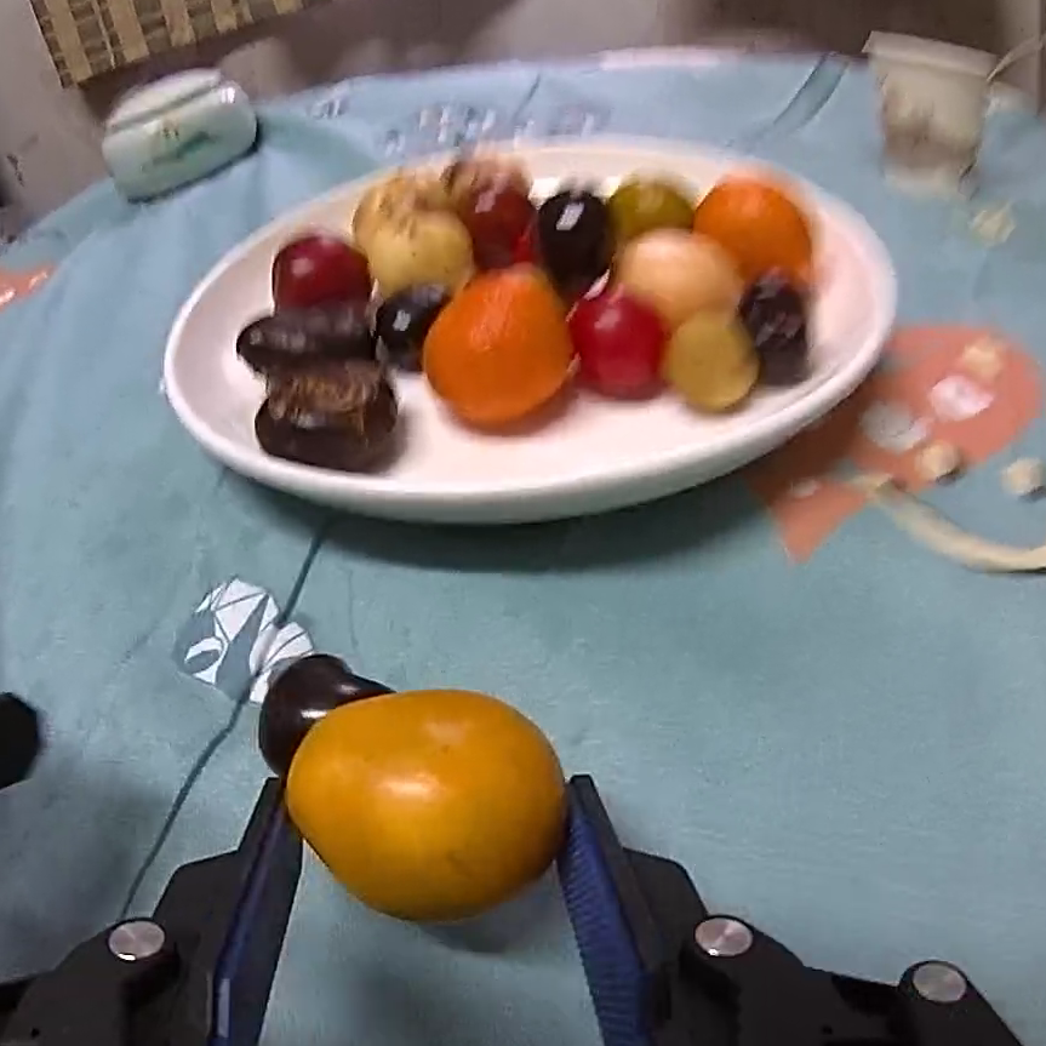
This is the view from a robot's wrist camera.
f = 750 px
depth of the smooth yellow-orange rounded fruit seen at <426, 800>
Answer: It's roughly 97 millimeters from the lens.
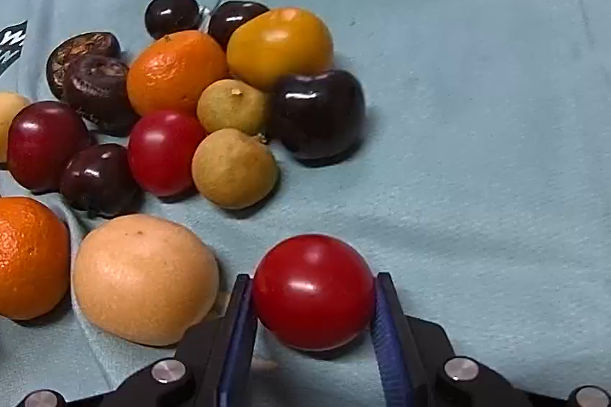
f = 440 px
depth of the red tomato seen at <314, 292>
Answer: It's roughly 102 millimeters from the lens.
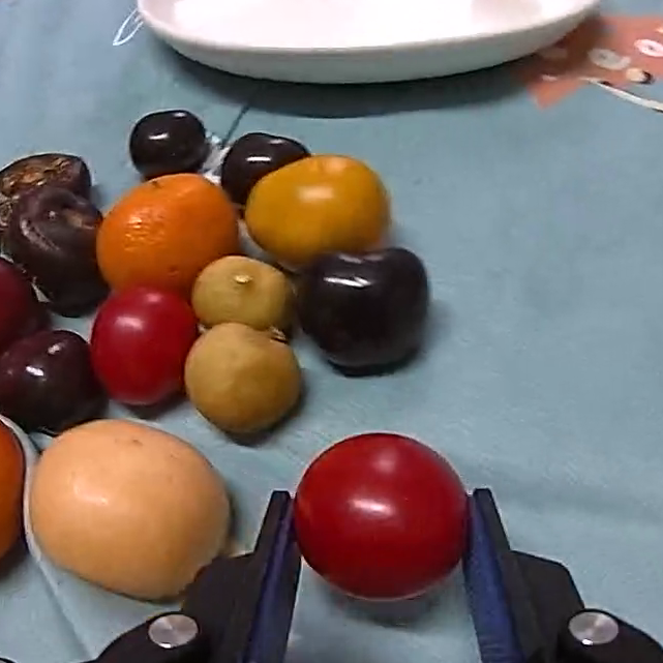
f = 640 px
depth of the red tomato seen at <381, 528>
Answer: It's roughly 101 millimeters from the lens.
